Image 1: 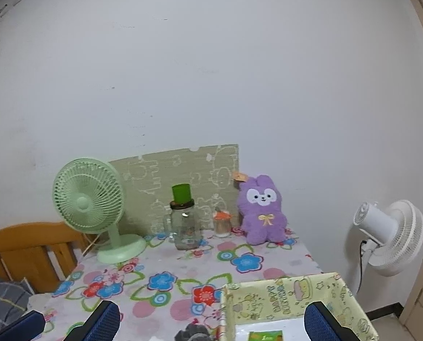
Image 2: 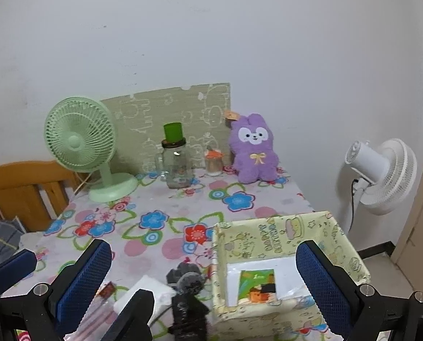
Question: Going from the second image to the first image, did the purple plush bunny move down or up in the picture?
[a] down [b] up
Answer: a

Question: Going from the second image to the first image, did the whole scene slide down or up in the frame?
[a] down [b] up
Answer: a

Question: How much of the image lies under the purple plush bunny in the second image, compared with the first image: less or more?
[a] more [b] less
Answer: a

